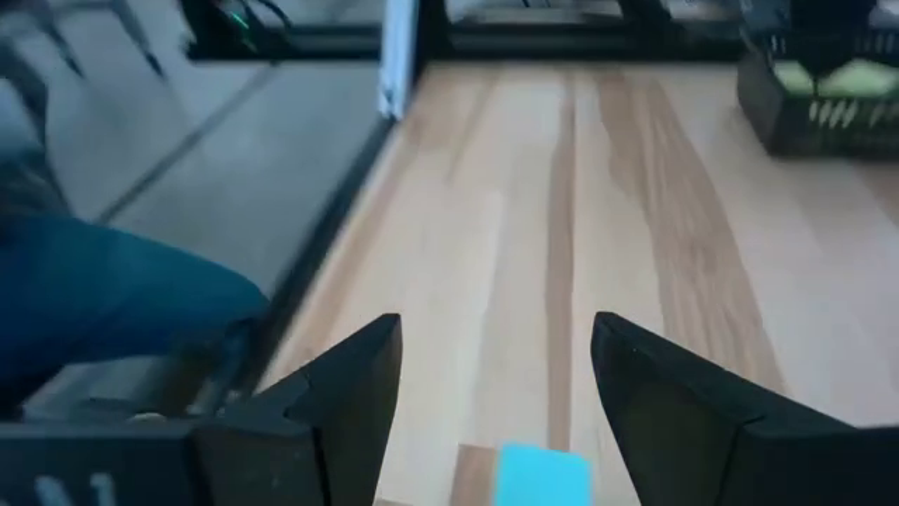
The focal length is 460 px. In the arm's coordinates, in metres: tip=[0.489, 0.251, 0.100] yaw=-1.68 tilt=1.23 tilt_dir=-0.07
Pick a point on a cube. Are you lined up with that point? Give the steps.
Cube: pixel (541, 475)
Spot straight below the gripper: (508, 450)
Error right in the image ≈ 0.009 m
Error up in the image ≈ -0.008 m
Image right, in the arm's axes = (cos(yaw), sin(yaw)) = (cos(-1.68), sin(-1.68)) = (-0.109, -0.994)
Image up, in the arm's axes = (-sin(yaw), cos(yaw)) = (0.994, -0.109)
Move = error right · image right + error up · image up = 0.009 · (-0.109, -0.994) + (-0.008) · (0.994, -0.109) = (-0.009, -0.008) m
Goal = tip + move = (0.489, 0.251) + (-0.009, -0.008) = (0.480, 0.243) m
Length of the move = √((-0.009)² + (-0.008)²) = 0.012 m
Lined up (within 0.02 m)? 0.012 < 0.02, so yes
